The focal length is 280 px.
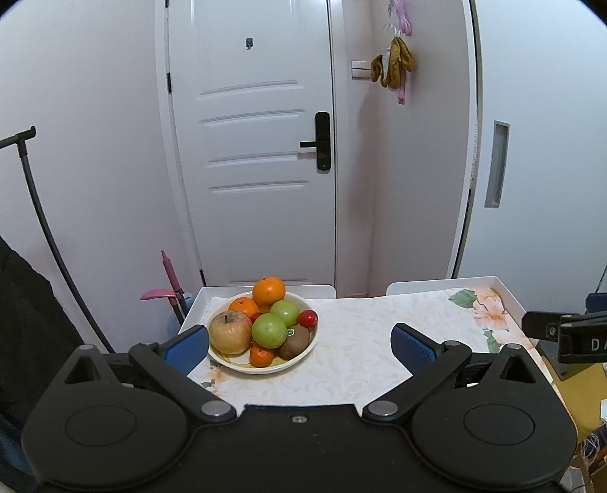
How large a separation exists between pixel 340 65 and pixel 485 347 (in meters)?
1.194

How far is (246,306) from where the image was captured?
485mm

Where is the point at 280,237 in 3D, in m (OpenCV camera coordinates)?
(-0.100, -0.127, 1.452)

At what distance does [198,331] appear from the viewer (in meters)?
0.130

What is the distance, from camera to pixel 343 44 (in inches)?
37.86

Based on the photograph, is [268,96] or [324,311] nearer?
[324,311]

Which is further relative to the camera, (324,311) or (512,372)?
(324,311)

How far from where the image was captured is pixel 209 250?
1491 millimetres

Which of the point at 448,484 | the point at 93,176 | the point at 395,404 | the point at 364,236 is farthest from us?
the point at 364,236

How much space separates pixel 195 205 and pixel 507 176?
1327 millimetres

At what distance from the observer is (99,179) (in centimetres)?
74.5

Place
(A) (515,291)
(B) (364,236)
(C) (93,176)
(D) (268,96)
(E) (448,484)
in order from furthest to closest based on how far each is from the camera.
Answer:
1. (B) (364,236)
2. (D) (268,96)
3. (C) (93,176)
4. (A) (515,291)
5. (E) (448,484)

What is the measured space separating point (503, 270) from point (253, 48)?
4.202 ft

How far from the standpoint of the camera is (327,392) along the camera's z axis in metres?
0.376

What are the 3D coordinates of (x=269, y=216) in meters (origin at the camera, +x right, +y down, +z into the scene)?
(-0.151, -0.230, 1.393)

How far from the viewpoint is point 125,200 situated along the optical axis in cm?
91.7

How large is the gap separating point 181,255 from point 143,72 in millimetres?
958

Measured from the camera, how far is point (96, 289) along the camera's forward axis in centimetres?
74.3

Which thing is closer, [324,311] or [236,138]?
[324,311]

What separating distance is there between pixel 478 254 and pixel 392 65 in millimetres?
553

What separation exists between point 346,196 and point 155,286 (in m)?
0.987

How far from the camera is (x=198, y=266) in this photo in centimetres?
153.7

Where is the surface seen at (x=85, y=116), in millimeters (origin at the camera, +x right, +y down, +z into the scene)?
(-674, -461, 607)
